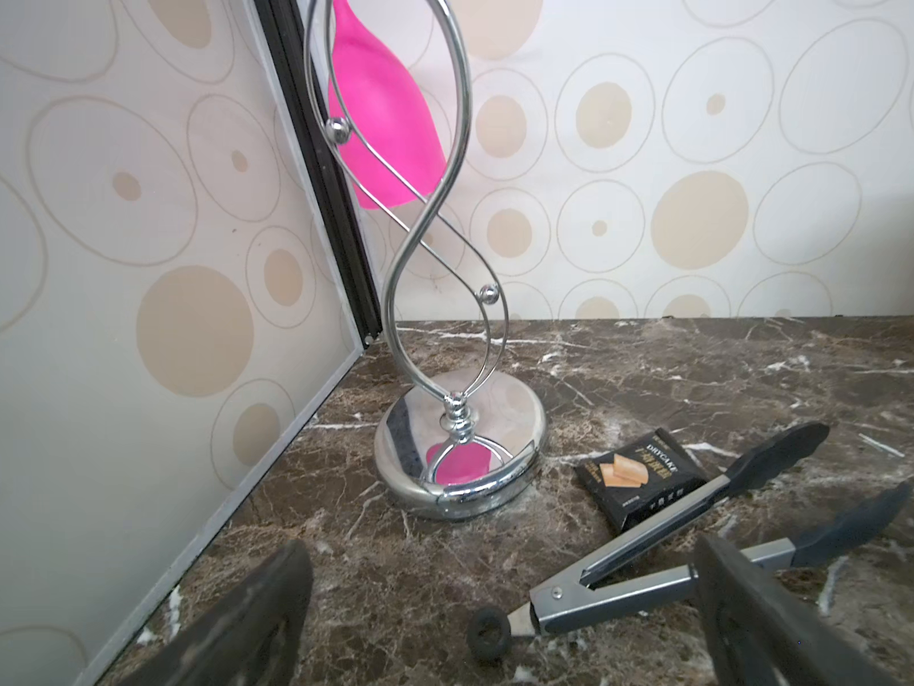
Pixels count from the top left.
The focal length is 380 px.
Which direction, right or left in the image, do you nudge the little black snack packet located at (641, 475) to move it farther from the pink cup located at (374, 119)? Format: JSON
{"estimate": "right"}
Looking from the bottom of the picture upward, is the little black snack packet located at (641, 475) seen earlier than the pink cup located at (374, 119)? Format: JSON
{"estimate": "yes"}
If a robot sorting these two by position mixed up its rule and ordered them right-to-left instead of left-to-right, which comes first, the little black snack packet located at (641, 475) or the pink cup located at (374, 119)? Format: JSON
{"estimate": "the little black snack packet"}
